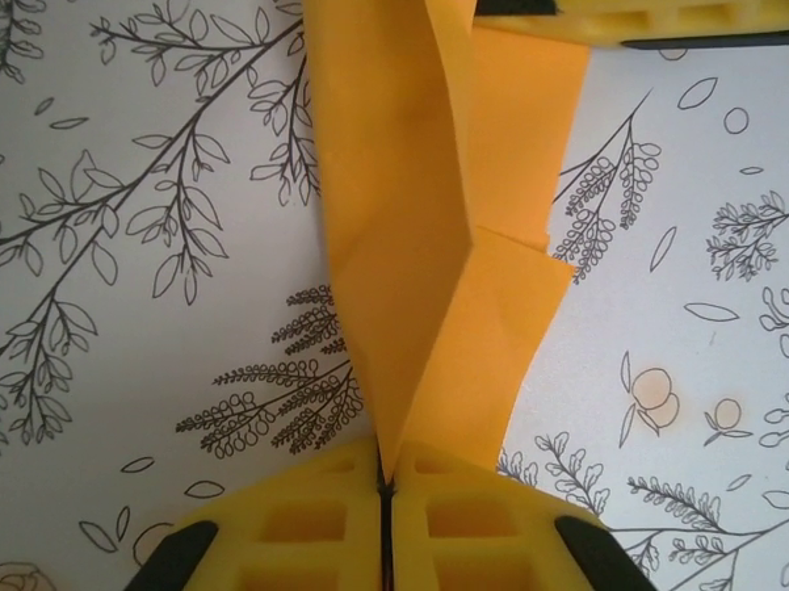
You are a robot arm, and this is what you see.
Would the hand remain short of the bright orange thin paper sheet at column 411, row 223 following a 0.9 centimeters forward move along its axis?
yes
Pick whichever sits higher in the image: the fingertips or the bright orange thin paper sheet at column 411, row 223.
the bright orange thin paper sheet at column 411, row 223
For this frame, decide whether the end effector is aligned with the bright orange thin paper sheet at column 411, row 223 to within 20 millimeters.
no
